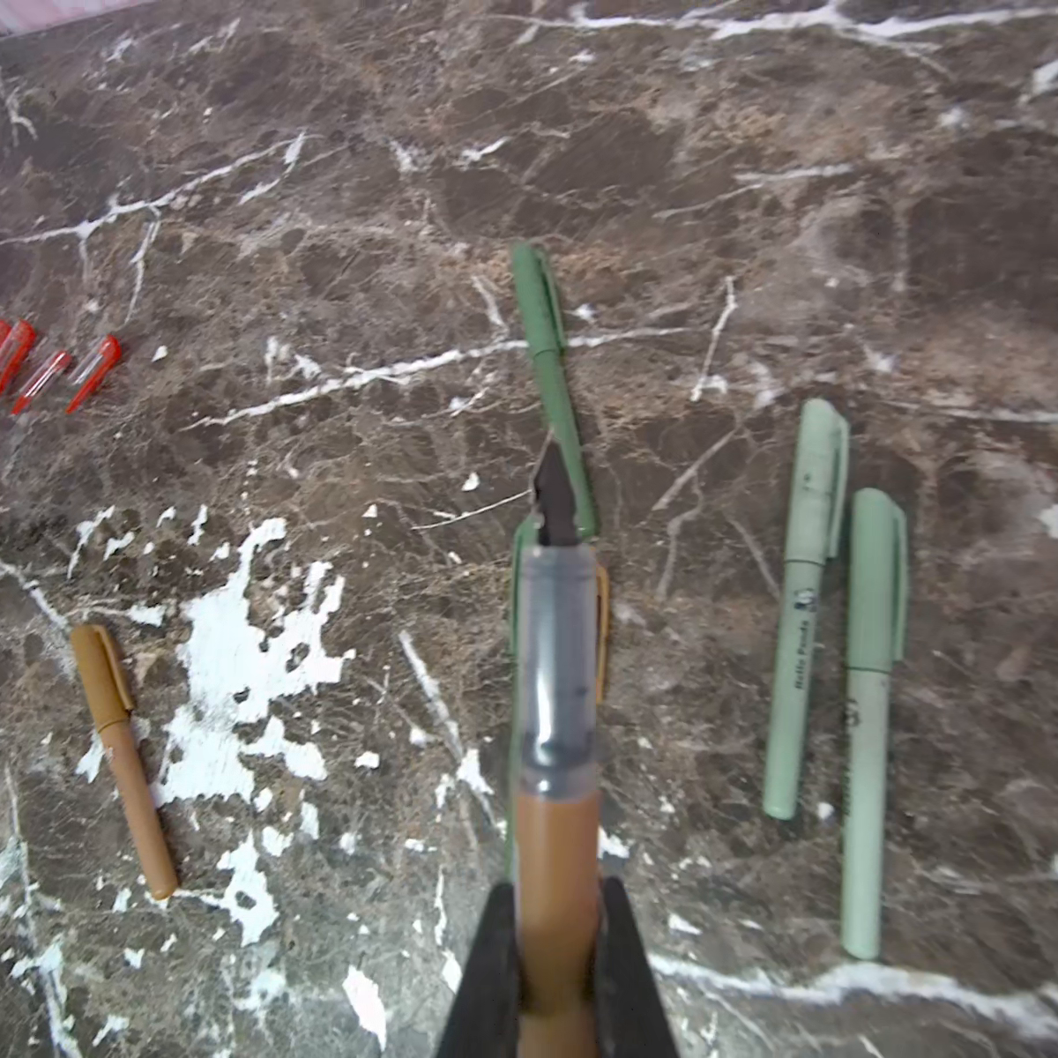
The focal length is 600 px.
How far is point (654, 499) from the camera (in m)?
0.242
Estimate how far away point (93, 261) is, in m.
0.402
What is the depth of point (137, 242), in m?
0.392
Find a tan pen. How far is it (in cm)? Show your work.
Pixel: (92, 644)
Opposite edges: (86, 624), (169, 895)
Size in pixels = √((169 - 86)² + (895 - 624)²) = 283 px
Real size ≈ 13.4 cm
Depth = focal length × real size / size in pixels = 600 × 13.4 / 283 = 28.4 cm
